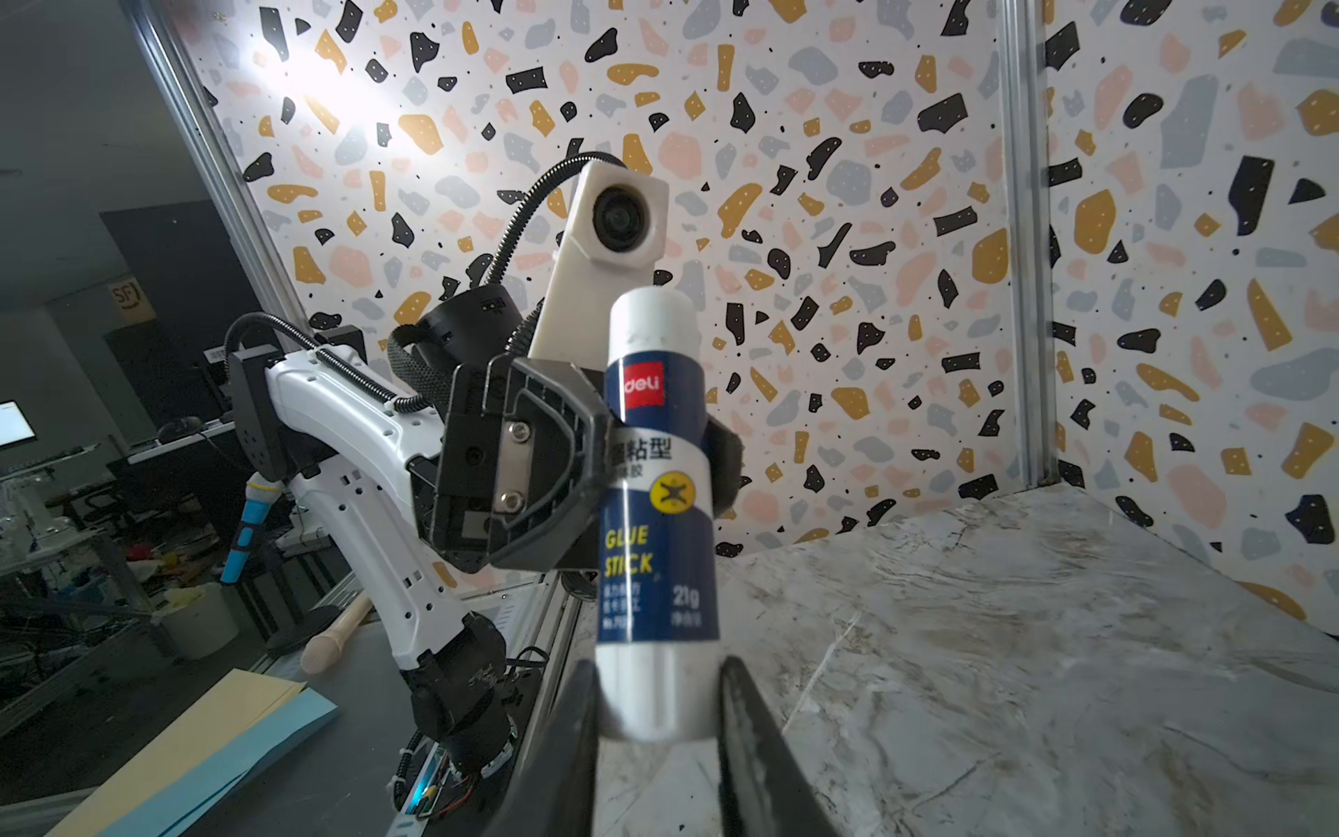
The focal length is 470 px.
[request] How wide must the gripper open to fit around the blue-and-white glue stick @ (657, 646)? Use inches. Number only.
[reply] 0.9
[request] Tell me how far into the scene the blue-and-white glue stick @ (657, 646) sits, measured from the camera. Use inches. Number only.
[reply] 3.4
